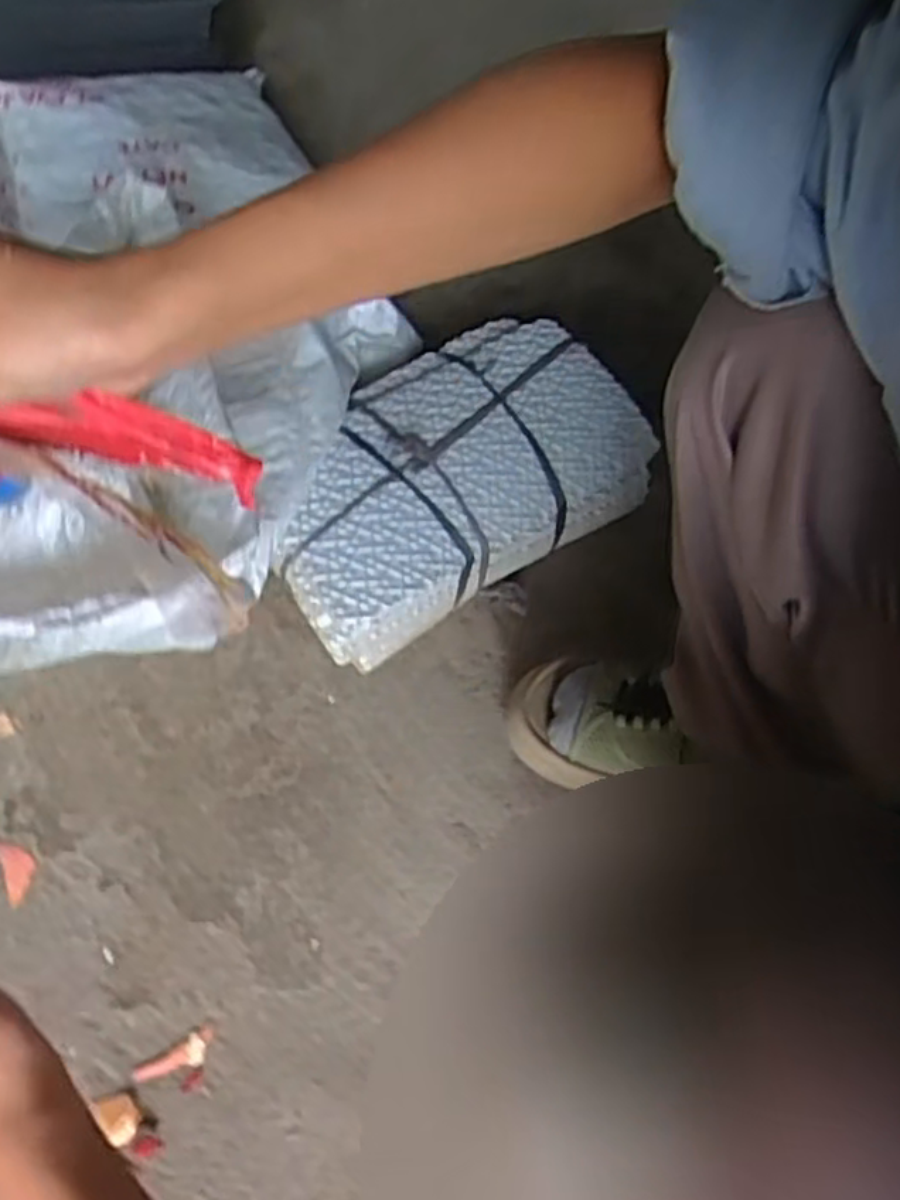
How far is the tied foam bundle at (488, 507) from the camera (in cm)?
73.3
